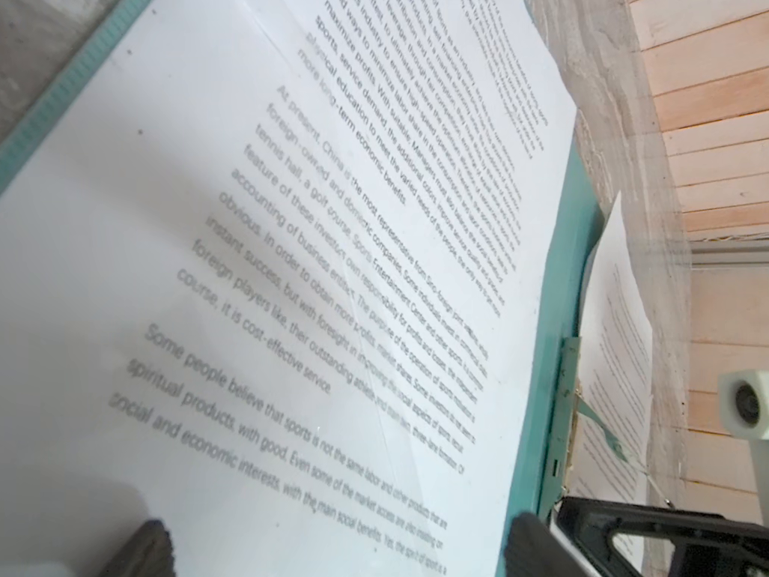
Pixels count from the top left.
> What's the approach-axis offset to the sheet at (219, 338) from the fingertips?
Approx. 30 mm.
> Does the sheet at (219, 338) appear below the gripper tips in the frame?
No.
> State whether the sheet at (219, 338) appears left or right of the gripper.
From what I can see, left.
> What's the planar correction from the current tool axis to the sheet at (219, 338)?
Go 25 mm left and 23 mm up.
